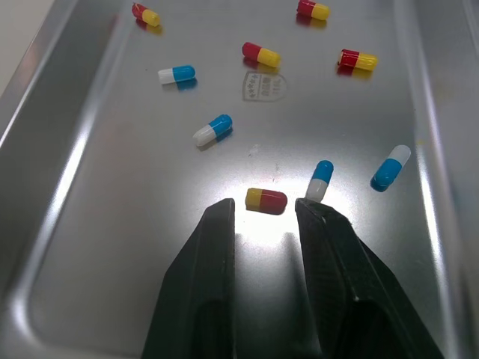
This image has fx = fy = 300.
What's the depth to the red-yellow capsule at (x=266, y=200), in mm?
Depth: 117 mm.
